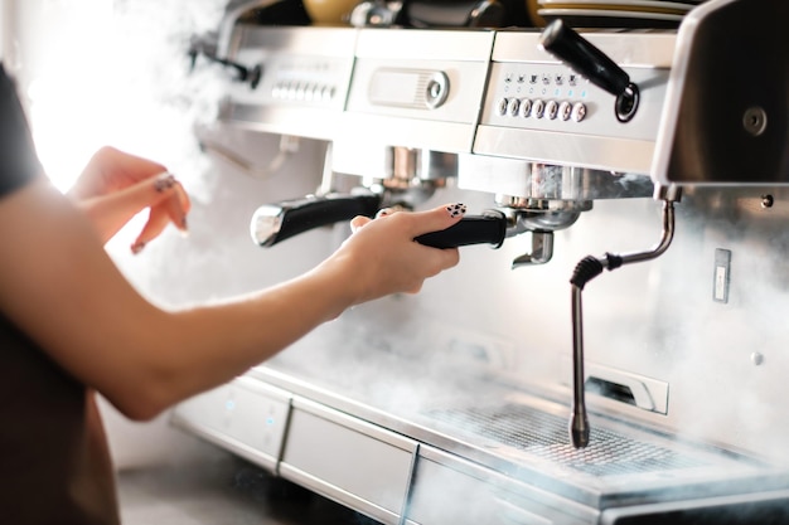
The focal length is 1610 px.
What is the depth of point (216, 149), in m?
2.13
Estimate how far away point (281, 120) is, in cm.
196.9
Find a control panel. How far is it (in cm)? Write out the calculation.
Location: (574, 105)
Edge pixels: (483, 110), (664, 97)
Apparent size = sqrt((664 - 483)**2 + (110 - 97)**2) = 181 px
Actual size ~ 17.5 cm
Distance from the camera = focal length * actual size / apparent size = 1610 * 17.5 / 181 = 155.7 cm
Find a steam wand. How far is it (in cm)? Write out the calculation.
Location: (577, 311)
Edge pixels: (572, 445), (658, 188)
Apparent size = sqrt((658 - 572)**2 + (445 - 188)**2) = 271 px
Actual size ~ 25.7 cm
Distance from the camera = focal length * actual size / apparent size = 1610 * 25.7 / 271 = 152.7 cm
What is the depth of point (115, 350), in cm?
119.3
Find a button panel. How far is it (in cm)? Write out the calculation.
Location: (566, 101)
Edge pixels: (485, 95), (659, 110)
Apparent size = sqrt((659 - 485)**2 + (110 - 95)**2) = 175 px
Actual size ~ 17.0 cm
Distance from the camera = focal length * actual size / apparent size = 1610 * 17.0 / 175 = 156.4 cm
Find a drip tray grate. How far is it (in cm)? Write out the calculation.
Location: (557, 441)
Edge pixels: (426, 411), (706, 463)
Apparent size = sqrt((706 - 426)**2 + (463 - 411)**2) = 285 px
Actual size ~ 29.8 cm
Distance from the camera = focal length * actual size / apparent size = 1610 * 29.8 / 285 = 168.3 cm
